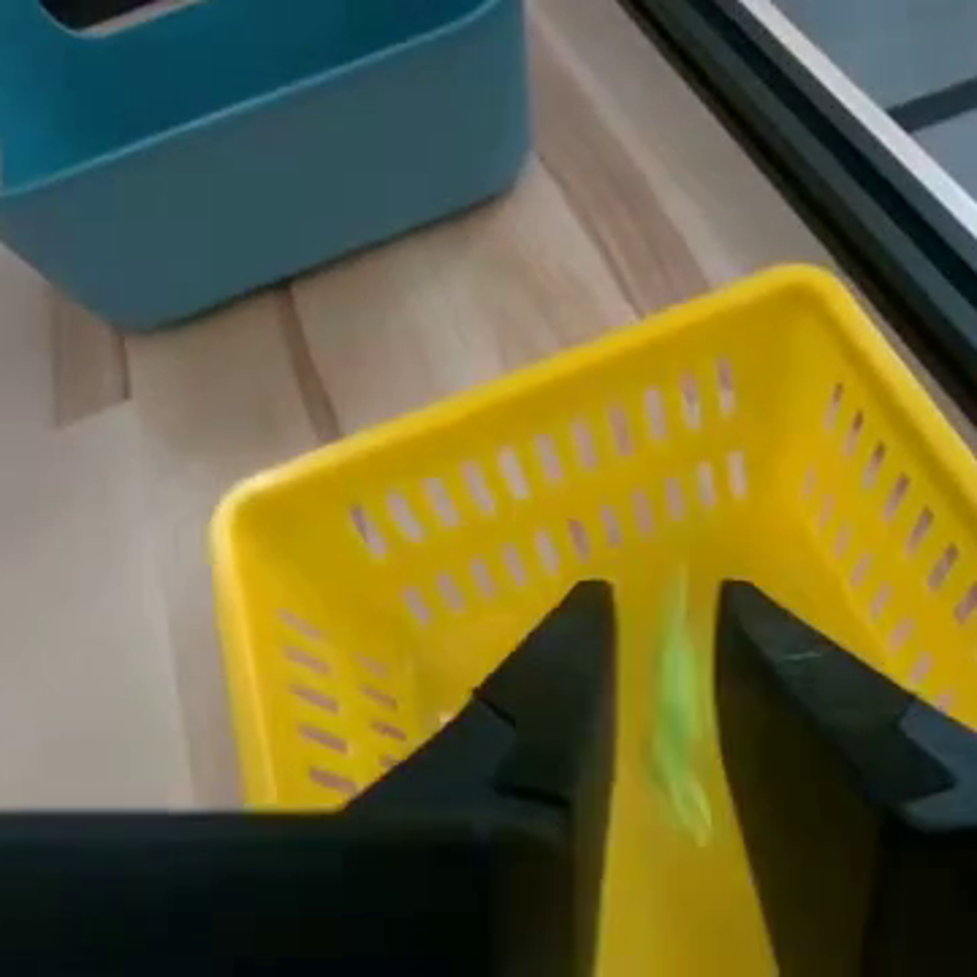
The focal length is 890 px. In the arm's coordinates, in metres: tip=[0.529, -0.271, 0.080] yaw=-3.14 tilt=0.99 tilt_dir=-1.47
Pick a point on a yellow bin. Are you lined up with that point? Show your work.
Yellow bin: pixel (725, 446)
Going straight down, the gripper lands at: (709, 794)
Offset right in the picture: about 0.008 m
Offset up in the picture: about 0.058 m
Picture right, in the arm's axes = (cos(yaw), sin(yaw)) = (cos(-3.14), sin(-3.14)) = (-1.000, -0.002)
Picture up, in the arm's axes = (-sin(yaw), cos(yaw)) = (0.002, -1.000)
Move = offset right * picture right + offset up * picture up = 0.008 * (-1.000, -0.002) + 0.058 * (0.002, -1.000) = (-0.008, -0.058) m
Goal = tip + move = (0.529, -0.271) + (-0.008, -0.058) = (0.521, -0.329) m
Length of the move = sqrt((-0.008)^2 + (-0.058)^2) = 0.059 m
Lined up (within 0.02 m)? 0.059 >= 0.02, so no
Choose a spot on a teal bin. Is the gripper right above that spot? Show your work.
Teal bin: pixel (237, 137)
Going straight down, the gripper lands at: (709, 794)
Offset right in the picture: about -0.096 m
Offset up in the picture: about 0.134 m
Picture right, in the arm's axes = (cos(yaw), sin(yaw)) = (cos(-3.14), sin(-3.14)) = (-1.000, -0.002)
Picture up, in the arm's axes = (-sin(yaw), cos(yaw)) = (0.002, -1.000)
Move = offset right * picture right + offset up * picture up = -0.096 * (-1.000, -0.002) + 0.134 * (0.002, -1.000) = (0.096, -0.134) m
Goal = tip + move = (0.529, -0.271) + (0.096, -0.134) = (0.625, -0.405) m
Length of the move = sqrt(0.096^2 + (-0.134)^2) = 0.165 m
Lined up (within 0.02 m)? 0.165 >= 0.02, so no
